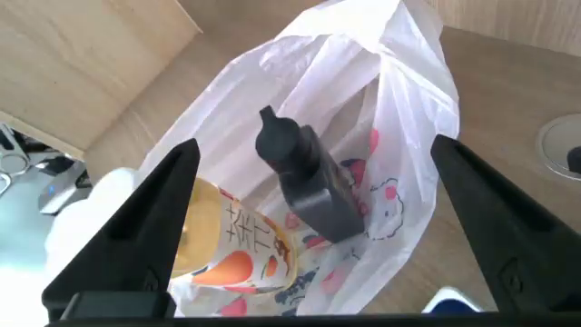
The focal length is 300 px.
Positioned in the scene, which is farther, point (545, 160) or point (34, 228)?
point (34, 228)

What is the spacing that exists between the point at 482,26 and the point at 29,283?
2112mm

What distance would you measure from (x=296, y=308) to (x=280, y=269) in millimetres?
44

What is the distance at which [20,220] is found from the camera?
185.6 cm

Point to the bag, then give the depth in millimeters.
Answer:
(398, 63), 206 millimeters

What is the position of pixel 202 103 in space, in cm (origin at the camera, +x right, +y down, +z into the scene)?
(-9.1, -6.0, 30.7)

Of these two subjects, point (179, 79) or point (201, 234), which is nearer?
point (201, 234)

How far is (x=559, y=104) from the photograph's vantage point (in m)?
0.270

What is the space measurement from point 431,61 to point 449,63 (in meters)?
0.144

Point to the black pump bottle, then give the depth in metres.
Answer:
(309, 177), 0.213 metres

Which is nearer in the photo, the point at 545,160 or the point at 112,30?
the point at 545,160

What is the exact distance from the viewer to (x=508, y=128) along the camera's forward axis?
278 millimetres

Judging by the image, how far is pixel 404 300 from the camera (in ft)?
0.790

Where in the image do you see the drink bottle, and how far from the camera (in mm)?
(237, 241), 204 mm

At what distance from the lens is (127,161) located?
50.3 centimetres

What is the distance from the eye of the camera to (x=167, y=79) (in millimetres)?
561

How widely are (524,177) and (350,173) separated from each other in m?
0.149

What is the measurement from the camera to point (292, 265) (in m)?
0.271

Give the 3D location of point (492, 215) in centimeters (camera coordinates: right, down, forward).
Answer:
(5.6, 1.5, 8.1)

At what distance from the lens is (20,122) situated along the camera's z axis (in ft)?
1.607
